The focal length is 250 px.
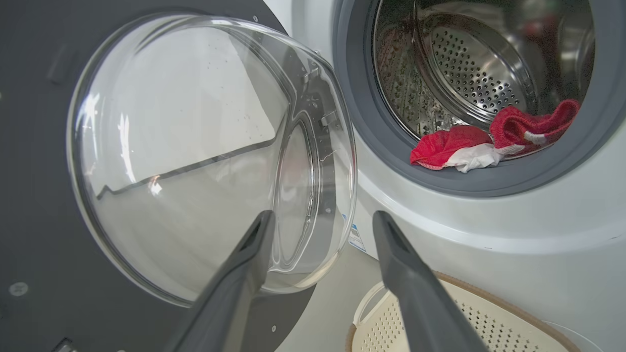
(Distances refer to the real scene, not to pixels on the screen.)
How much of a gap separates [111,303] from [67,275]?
3.5cm

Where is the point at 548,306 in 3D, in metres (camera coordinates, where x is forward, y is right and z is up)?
(0.307, 0.310, -0.173)

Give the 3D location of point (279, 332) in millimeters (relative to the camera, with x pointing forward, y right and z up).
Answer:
(295, -41, -189)

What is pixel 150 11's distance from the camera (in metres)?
0.21

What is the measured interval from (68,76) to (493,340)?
61.8cm

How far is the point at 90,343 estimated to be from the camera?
0.15m

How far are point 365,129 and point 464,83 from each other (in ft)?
1.10

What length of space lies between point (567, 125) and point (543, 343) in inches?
11.31

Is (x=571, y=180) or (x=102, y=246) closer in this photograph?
(x=102, y=246)

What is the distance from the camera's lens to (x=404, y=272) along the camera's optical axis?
7.3cm

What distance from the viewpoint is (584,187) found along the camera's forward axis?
227 mm

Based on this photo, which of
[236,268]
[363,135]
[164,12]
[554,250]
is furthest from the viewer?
[363,135]

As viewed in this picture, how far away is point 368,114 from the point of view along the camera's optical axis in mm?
419

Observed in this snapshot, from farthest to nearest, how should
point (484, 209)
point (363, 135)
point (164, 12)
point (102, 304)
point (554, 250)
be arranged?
point (363, 135), point (484, 209), point (554, 250), point (164, 12), point (102, 304)

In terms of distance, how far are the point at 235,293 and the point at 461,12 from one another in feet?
2.15

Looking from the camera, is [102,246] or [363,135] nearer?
[102,246]

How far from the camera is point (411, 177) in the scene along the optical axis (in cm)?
40.4

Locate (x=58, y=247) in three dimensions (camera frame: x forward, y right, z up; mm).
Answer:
(152, -165, -47)

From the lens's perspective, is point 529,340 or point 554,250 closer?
point 554,250

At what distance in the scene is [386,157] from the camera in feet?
1.38

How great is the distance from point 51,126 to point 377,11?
38.9 centimetres

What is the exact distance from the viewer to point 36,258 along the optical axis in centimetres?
14.3

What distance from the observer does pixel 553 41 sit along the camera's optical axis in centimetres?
42.8
